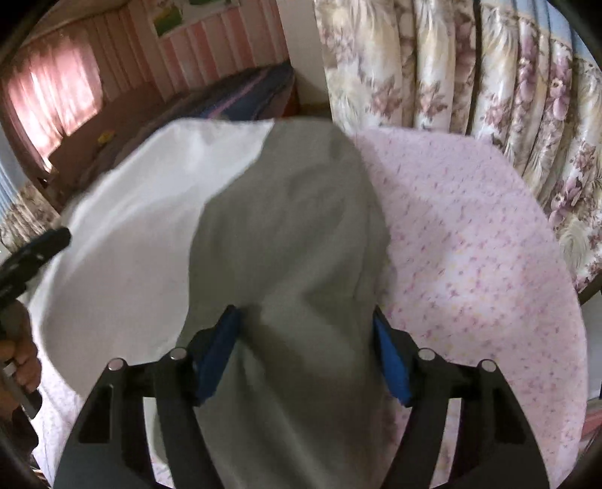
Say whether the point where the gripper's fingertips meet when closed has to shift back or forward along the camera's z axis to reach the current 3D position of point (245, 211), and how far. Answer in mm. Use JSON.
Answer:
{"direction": "forward", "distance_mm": 33}

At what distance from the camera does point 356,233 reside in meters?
0.14

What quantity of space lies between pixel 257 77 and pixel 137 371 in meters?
2.24

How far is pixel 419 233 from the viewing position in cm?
16.4

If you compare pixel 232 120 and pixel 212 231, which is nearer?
pixel 212 231

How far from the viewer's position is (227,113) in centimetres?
106.3

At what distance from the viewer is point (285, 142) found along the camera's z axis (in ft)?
0.70

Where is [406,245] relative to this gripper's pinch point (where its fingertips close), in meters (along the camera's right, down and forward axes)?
(0.077, -0.038, 0.031)

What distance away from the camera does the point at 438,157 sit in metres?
0.22

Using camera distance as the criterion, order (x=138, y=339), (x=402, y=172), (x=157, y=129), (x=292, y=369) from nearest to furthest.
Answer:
(x=292, y=369), (x=138, y=339), (x=402, y=172), (x=157, y=129)

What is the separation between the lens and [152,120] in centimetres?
162.5

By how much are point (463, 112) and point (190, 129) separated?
0.39m

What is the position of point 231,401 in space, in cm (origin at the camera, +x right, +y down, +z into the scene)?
(-3.5, 7.7, 9.2)

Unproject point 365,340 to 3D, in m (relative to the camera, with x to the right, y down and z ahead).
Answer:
(0.030, 0.044, 0.101)

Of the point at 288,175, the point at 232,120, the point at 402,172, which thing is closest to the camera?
the point at 288,175

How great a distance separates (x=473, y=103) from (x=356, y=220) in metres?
0.32

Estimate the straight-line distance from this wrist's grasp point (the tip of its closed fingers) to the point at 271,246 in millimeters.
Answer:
43

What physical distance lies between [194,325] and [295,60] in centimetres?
243.7

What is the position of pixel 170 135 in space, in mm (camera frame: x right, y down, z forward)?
(-173, -147, 244)

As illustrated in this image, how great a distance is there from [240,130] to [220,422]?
0.28 m

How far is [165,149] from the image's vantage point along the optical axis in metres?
0.23

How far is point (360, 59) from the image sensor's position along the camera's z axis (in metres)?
0.23

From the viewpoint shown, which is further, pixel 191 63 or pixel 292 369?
pixel 191 63

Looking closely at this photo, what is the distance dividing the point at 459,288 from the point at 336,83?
1.150 feet

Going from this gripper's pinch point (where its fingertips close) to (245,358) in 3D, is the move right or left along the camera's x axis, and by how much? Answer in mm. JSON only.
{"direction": "left", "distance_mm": 30}

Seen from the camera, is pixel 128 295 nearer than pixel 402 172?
Yes

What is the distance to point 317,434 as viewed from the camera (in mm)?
76
